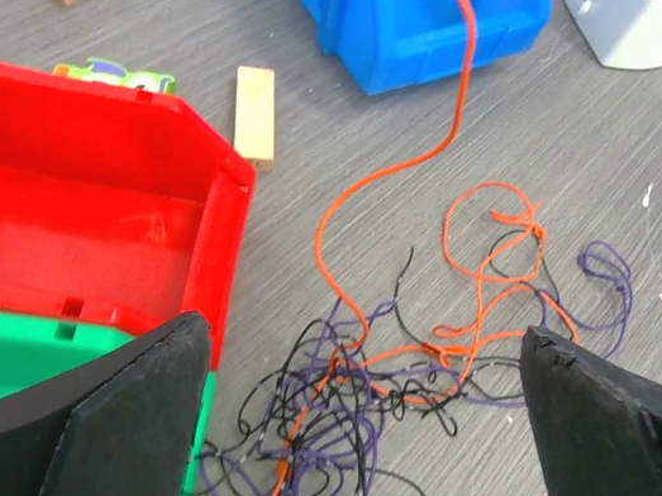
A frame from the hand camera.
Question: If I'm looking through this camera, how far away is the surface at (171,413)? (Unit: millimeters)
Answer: Roughly 113 mm

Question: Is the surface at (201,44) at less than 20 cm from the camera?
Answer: Nope

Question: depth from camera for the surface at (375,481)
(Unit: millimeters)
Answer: Roughly 285 mm

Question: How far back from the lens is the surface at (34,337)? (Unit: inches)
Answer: Roughly 8.5 in

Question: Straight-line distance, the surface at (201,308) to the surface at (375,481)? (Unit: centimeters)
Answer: Roughly 12.9 cm

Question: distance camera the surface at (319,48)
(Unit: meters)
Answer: Roughly 0.422 m

